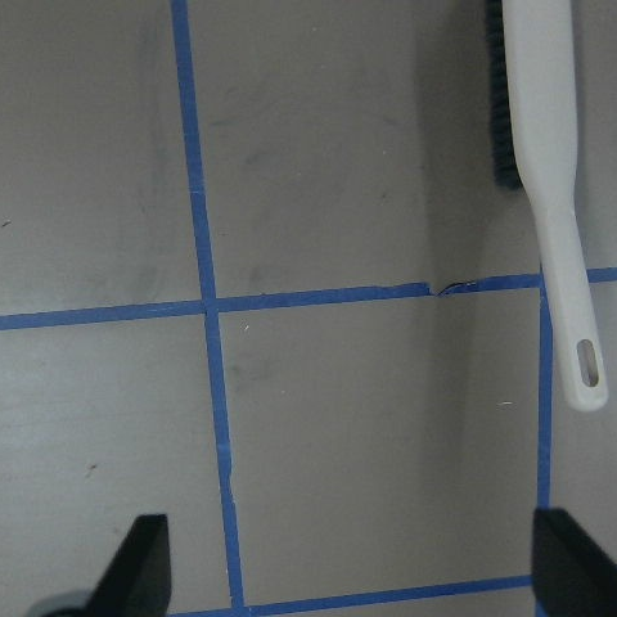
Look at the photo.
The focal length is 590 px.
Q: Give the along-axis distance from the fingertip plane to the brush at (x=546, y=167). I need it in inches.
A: 8.1 inches
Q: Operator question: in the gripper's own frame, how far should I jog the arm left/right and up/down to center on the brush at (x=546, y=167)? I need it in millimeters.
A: right: 133 millimeters and up: 124 millimeters
